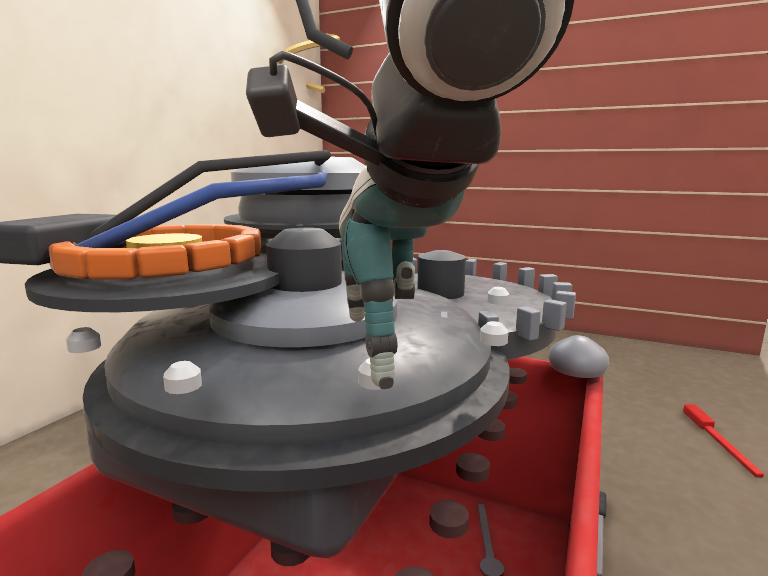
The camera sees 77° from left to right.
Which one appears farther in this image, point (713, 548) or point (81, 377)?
point (81, 377)

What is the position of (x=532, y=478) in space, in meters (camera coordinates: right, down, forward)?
(0.402, 0.515, 1.296)

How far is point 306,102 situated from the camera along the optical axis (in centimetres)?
313.4

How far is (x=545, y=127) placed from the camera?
2.740 metres

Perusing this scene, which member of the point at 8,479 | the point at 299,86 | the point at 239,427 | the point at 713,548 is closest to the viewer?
the point at 239,427

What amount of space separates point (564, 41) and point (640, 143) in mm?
690

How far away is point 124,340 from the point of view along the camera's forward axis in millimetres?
689

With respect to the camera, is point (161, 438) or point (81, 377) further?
point (81, 377)

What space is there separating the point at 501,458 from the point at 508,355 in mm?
620

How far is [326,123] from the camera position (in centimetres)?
22.4

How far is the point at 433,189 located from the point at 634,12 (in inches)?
113.09

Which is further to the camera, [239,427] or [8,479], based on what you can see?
[8,479]

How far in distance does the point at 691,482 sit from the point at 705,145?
5.797 feet

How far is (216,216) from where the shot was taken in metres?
2.515

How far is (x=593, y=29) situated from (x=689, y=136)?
75.3 cm

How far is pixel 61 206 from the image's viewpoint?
1.793 m

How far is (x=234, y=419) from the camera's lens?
521 mm

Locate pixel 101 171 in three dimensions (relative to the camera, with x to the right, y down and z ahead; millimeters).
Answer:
(-1132, -467, 1920)

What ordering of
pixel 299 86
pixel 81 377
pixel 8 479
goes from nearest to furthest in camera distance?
pixel 8 479, pixel 81 377, pixel 299 86

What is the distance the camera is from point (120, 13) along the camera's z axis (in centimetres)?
192.3

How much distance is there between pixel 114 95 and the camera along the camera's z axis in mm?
1936

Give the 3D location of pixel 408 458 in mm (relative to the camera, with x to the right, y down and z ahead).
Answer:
(27, 191, 536)

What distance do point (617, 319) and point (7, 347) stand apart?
2911 mm
